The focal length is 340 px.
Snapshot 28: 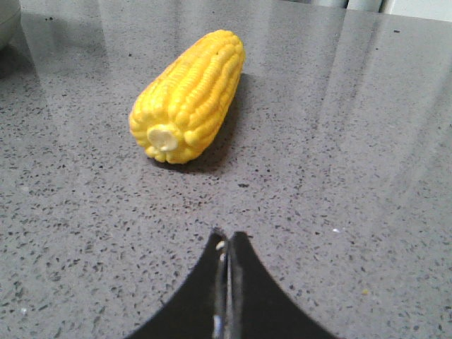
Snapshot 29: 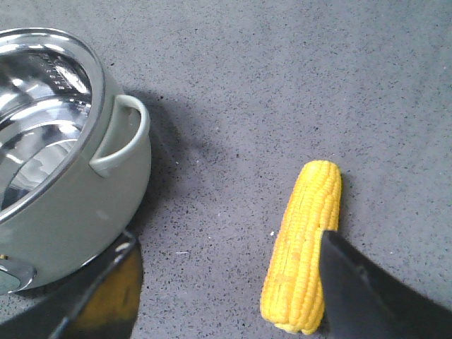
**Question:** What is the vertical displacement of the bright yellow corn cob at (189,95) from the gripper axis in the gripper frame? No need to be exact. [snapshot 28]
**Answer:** Up by 4 cm

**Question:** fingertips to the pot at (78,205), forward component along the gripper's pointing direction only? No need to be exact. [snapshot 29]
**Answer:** 16 cm

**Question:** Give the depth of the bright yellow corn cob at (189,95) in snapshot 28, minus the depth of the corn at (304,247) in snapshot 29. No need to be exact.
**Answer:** -9 cm

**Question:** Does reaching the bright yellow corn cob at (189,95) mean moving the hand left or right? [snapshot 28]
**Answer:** Left

